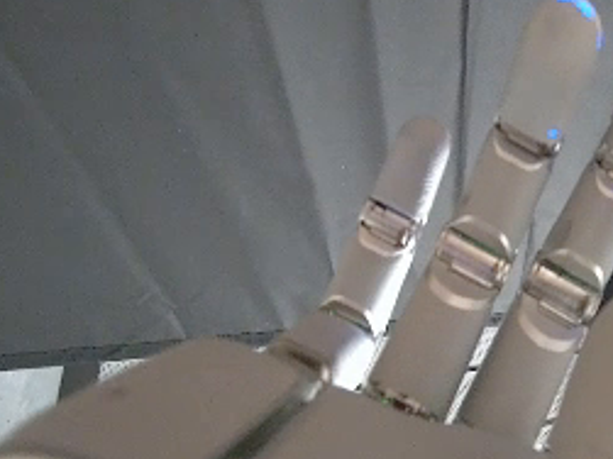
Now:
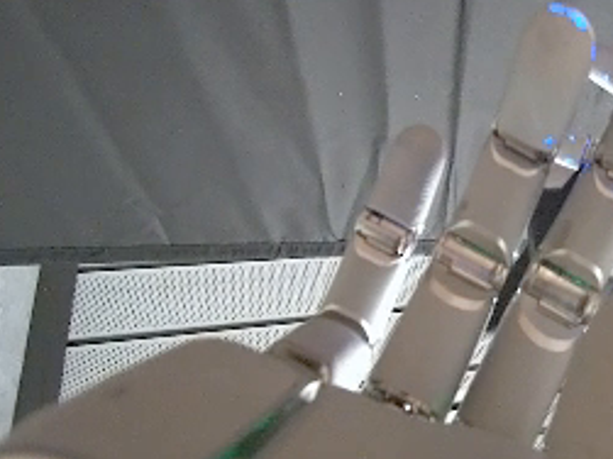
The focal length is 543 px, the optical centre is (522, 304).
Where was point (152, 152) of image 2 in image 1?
[166, 251]
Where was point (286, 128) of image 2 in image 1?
[295, 220]
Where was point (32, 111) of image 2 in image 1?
[52, 222]
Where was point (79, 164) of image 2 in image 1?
[96, 268]
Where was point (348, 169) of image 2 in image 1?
hidden
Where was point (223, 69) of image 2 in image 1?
[232, 171]
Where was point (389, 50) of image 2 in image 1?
[391, 142]
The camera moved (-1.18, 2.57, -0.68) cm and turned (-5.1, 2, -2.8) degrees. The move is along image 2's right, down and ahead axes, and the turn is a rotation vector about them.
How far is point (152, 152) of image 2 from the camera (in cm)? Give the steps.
Match in image 1: (166, 251)
Lens distortion: small, but non-square pixels can throw off triangulation
Depth by eye ≈ 60.4 cm
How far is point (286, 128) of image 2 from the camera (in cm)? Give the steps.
Match in image 1: (295, 220)
Lens distortion: small, but non-square pixels can throw off triangulation
Depth by eye ≈ 61.2 cm
